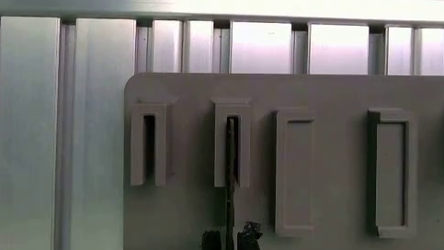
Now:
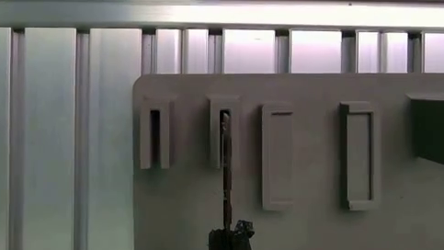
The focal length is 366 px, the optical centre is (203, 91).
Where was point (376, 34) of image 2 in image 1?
[409, 30]
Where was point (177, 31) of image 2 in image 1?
[178, 23]
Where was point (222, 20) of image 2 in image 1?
[231, 11]
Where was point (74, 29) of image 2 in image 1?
[57, 19]
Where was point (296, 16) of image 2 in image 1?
[317, 7]
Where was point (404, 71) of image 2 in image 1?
[442, 73]
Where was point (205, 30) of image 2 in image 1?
[210, 23]
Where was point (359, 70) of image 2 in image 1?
[389, 72]
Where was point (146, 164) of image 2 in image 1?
[138, 180]
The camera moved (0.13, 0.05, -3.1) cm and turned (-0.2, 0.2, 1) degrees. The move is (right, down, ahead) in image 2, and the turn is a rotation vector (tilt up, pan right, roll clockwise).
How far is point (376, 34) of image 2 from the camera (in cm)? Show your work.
Match in image 1: (409, 30)
Lens distortion: small
With the camera's turn undone = (409, 30) rotated by (0.2, -0.2, -1) degrees = (406, 25)
Shift in x = 406 − 376 = 30 px
Pixels from centre = 406 − 203 = 203 px
Depth = (focal length × move right − pixels from centre × move ahead) / shift = (366 × 0.13 − 203 × (-3.1)) / 30 = (47.58 − (-629.3)) / 30 = 676.88 / 30 = 22.6 cm
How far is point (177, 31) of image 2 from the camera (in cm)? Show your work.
Match in image 1: (178, 23)
Lens distortion: small
With the camera's turn undone = (178, 23) rotated by (0.2, -0.2, -1) degrees = (176, 22)
Shift in y = 22 − 31 = -9 px, too small to triangulate
Depth ≈ 21.7 cm
